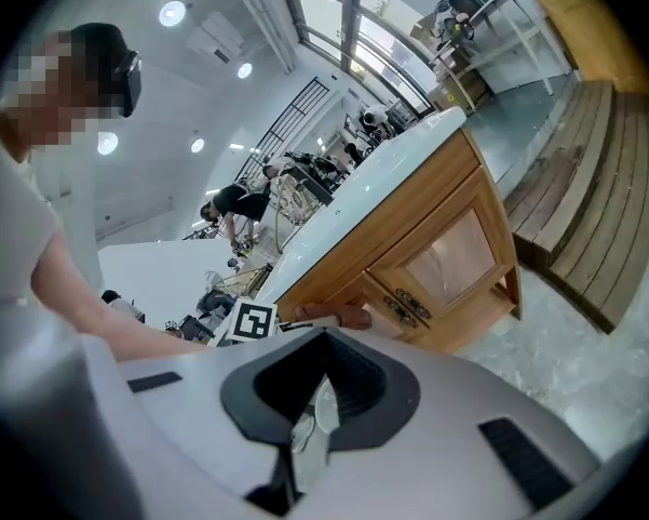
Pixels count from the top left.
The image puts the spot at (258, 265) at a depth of 152.6 centimeters.
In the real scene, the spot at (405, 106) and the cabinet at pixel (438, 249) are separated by 439.6 centimeters, point to point.
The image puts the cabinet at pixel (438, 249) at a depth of 25.1 centimeters.
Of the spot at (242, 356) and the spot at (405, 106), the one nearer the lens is the spot at (242, 356).
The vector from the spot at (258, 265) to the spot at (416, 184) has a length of 154.5 centimeters.
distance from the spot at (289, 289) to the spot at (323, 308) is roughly 7.3 centimeters
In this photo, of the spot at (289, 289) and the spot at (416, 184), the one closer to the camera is the spot at (416, 184).
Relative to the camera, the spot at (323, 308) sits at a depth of 30.3 centimeters.
